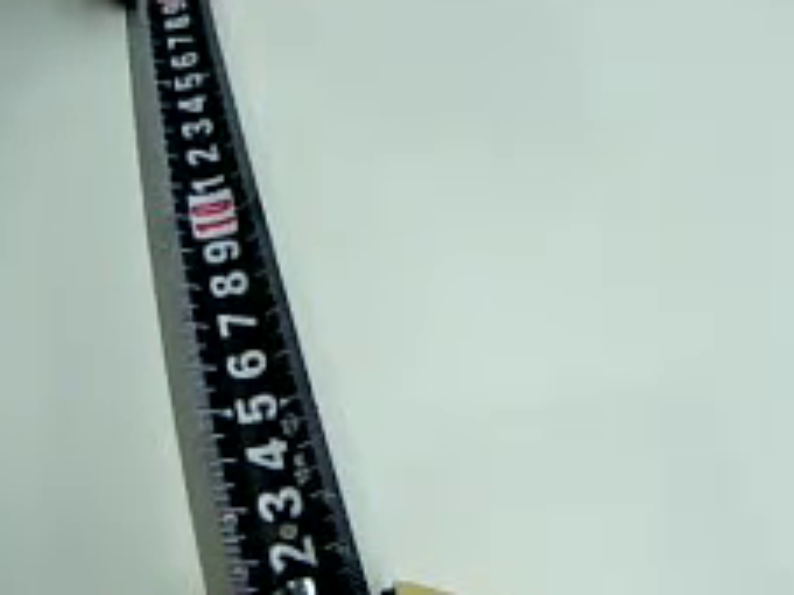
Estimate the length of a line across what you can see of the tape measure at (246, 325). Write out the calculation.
Real size ≈ 2.6 cm
Endpoints: (170, 346), (288, 314)
Apparent size = √((288 − 170)² + (346 − 314)²) = 122 px
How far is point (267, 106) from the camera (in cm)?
20.9
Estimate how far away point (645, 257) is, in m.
0.176
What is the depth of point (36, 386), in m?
0.157
